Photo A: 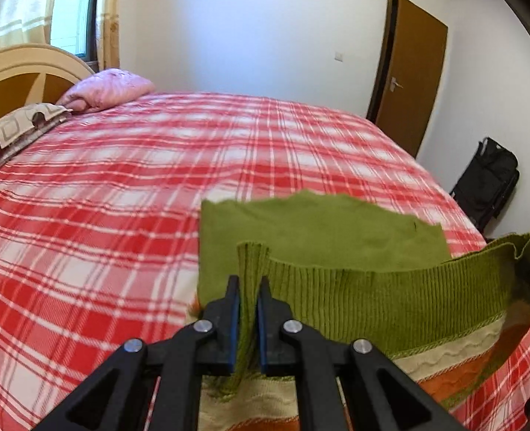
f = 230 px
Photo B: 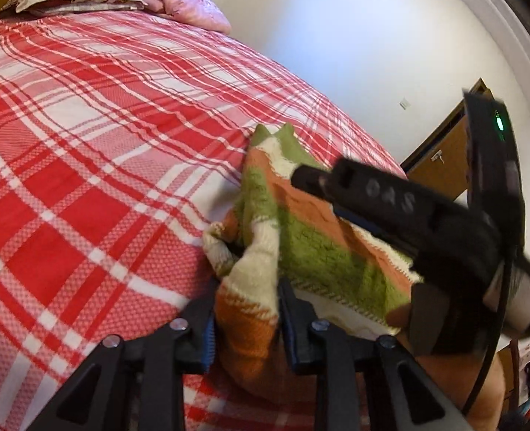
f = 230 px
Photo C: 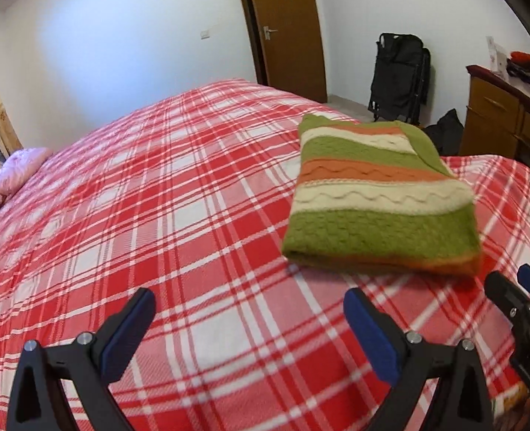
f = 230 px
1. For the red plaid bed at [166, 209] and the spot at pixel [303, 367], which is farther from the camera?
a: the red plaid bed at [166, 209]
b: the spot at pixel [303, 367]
a
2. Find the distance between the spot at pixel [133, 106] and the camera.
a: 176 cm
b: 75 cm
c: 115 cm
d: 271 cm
a
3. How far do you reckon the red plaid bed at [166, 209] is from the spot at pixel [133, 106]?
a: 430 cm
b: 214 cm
b
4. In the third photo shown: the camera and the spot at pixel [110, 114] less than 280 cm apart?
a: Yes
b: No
a
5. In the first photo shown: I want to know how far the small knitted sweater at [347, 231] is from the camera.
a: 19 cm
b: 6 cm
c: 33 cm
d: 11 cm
c
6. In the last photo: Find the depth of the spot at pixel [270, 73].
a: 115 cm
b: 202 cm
b
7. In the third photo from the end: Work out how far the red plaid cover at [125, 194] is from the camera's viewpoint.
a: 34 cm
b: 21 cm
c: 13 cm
a
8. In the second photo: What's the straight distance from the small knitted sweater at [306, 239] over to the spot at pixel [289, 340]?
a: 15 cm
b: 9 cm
b
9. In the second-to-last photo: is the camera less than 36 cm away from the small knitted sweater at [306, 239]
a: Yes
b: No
a
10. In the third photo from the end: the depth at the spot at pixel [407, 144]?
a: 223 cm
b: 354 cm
a
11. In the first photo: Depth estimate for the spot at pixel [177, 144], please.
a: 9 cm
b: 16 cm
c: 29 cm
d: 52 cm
d
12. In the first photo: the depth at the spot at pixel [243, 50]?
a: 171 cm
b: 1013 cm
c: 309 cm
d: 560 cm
a
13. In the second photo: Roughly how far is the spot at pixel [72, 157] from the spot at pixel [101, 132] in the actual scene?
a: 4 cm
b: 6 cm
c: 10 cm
a
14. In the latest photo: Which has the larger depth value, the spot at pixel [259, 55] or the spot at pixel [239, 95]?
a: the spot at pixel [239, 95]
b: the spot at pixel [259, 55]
b
